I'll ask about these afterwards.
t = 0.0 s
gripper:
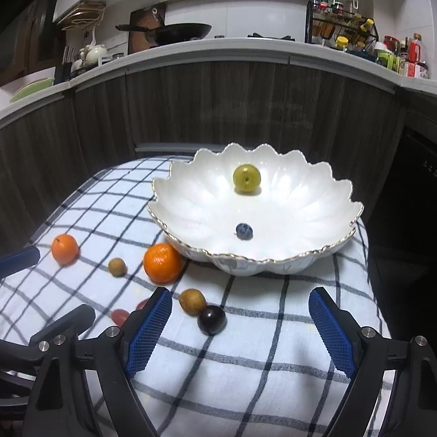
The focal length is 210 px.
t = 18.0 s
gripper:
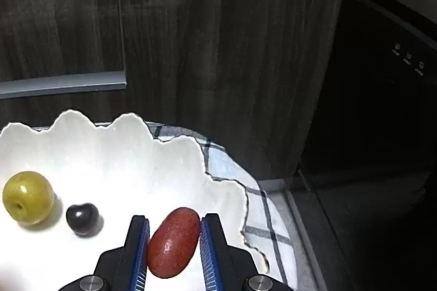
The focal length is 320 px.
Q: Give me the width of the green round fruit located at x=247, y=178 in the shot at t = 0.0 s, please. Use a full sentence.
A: For the green round fruit located at x=247, y=178 in the shot at t = 0.0 s, the width is 1.9 inches.
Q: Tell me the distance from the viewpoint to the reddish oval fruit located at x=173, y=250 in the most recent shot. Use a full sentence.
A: The estimated depth of the reddish oval fruit located at x=173, y=250 in the most recent shot from the camera is 4.1 inches.
